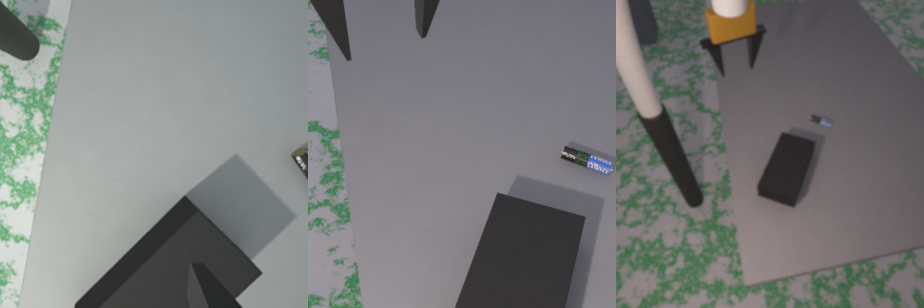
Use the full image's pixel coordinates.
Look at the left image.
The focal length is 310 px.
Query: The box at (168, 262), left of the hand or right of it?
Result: right
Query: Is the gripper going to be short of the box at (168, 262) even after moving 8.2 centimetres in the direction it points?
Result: yes
